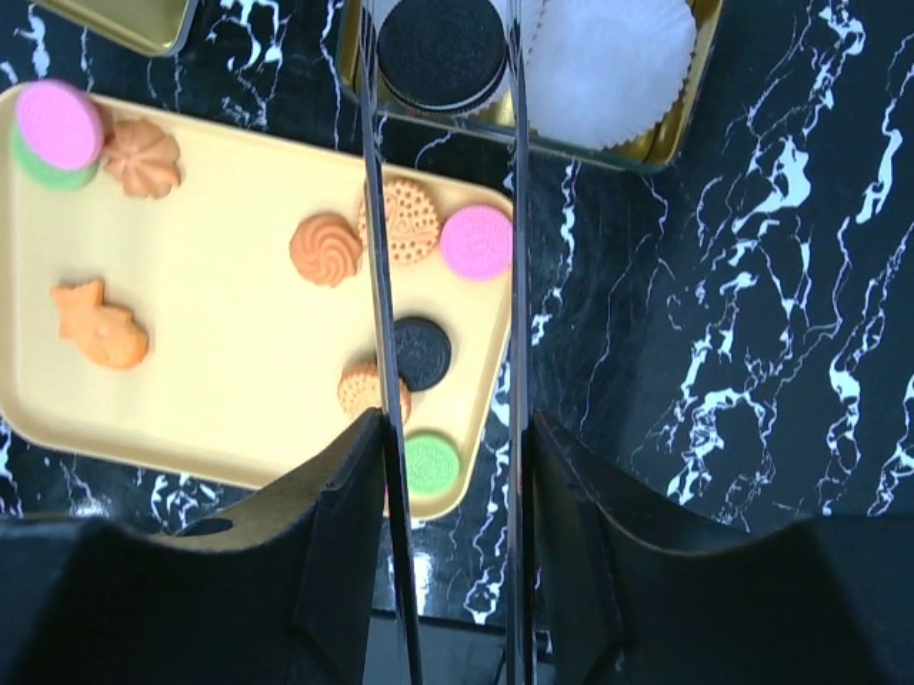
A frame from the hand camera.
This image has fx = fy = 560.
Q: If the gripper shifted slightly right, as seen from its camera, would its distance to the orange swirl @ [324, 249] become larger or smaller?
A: larger
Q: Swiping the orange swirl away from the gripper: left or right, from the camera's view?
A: left
